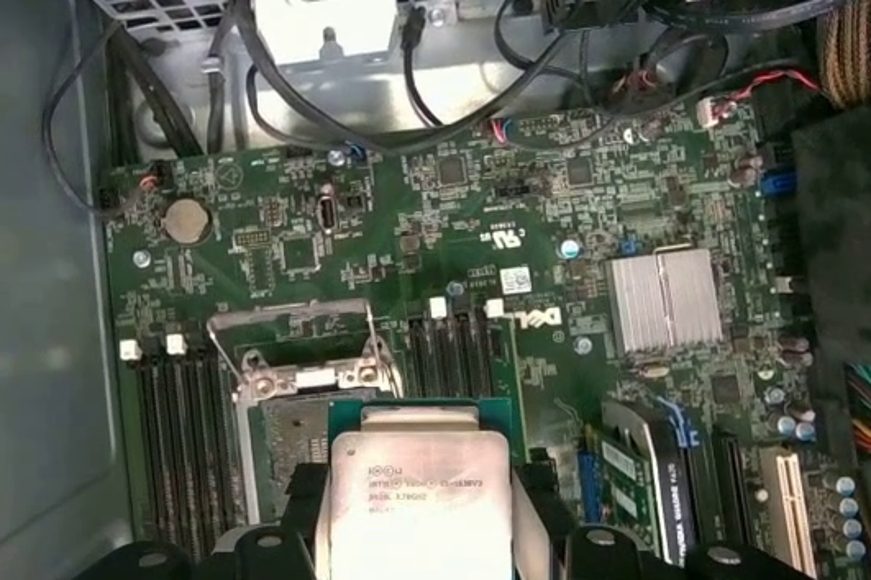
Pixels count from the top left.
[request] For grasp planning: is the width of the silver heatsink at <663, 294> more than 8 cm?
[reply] no
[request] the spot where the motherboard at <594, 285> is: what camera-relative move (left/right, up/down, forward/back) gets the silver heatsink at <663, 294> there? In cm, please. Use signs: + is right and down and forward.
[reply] (-2.7, -0.3, 0.9)
